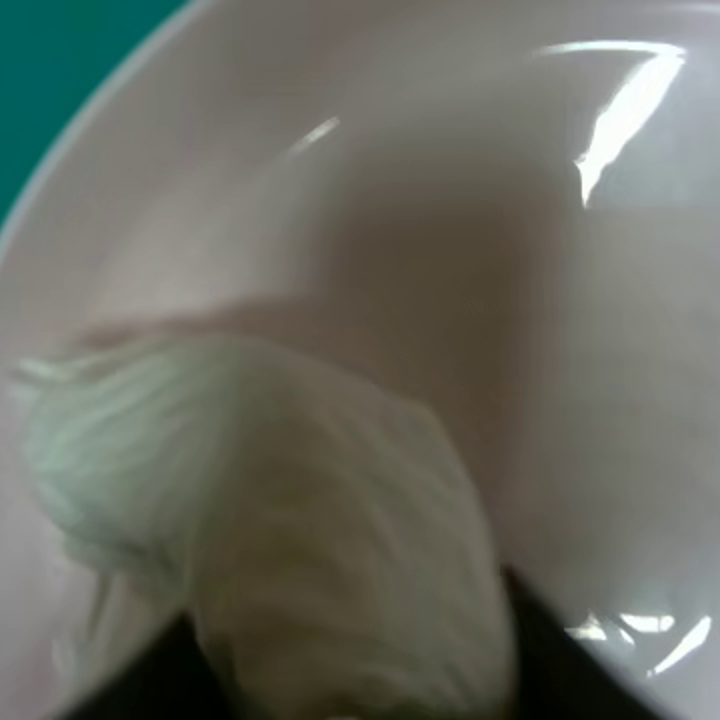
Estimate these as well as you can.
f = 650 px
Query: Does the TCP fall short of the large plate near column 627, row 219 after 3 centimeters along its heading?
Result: no
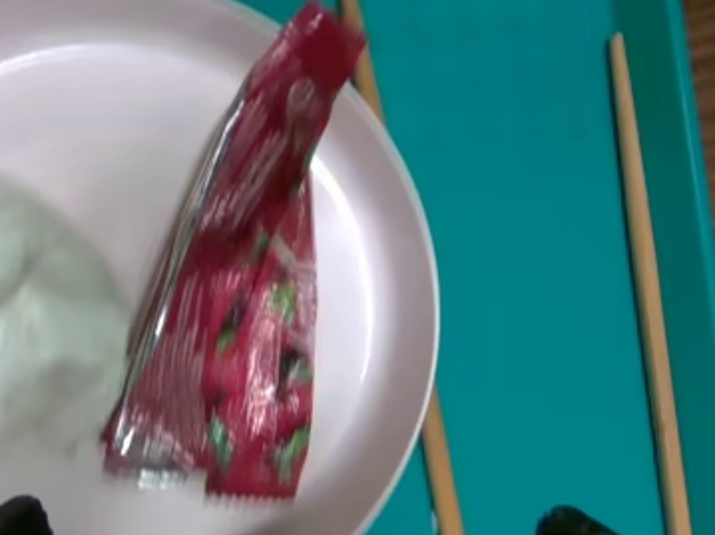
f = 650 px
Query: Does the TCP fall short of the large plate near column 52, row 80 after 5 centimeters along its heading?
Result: yes
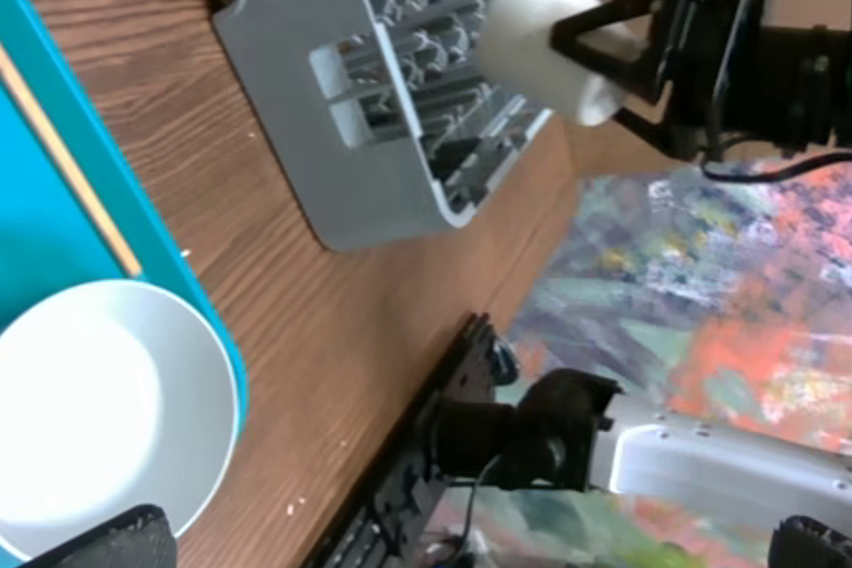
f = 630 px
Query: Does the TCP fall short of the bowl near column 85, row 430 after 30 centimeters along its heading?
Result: no
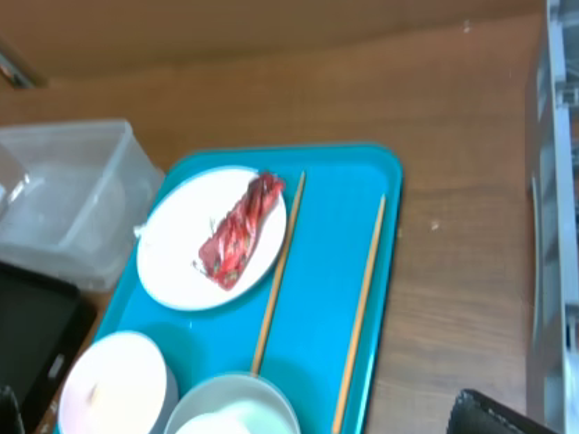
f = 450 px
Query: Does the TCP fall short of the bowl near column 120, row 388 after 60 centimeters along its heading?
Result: no
